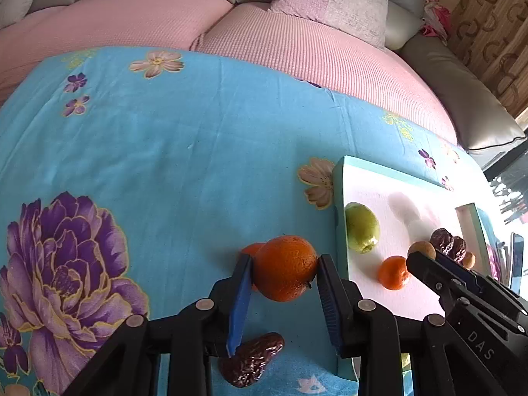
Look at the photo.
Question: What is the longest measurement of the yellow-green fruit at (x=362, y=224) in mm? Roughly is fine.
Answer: 47 millimetres

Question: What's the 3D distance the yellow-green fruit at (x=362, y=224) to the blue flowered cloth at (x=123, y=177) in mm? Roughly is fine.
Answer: 232 millimetres

